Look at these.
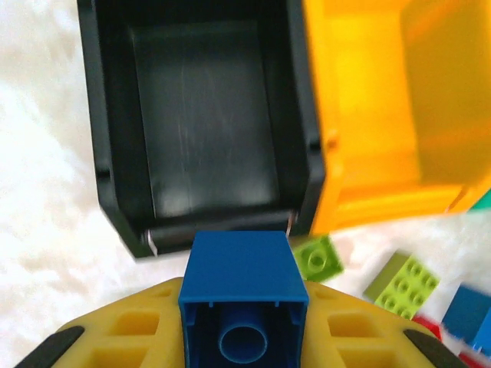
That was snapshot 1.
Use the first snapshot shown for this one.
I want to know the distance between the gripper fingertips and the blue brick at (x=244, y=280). 0.9 inches
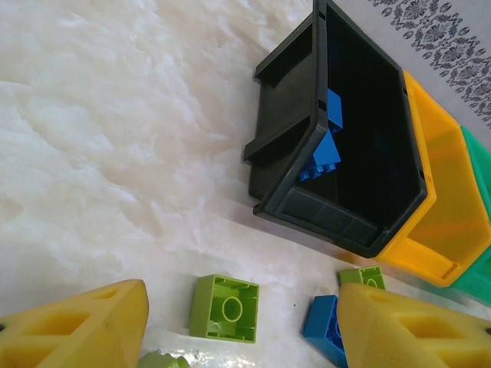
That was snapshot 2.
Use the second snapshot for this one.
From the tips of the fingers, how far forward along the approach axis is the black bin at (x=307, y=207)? 4.3 inches
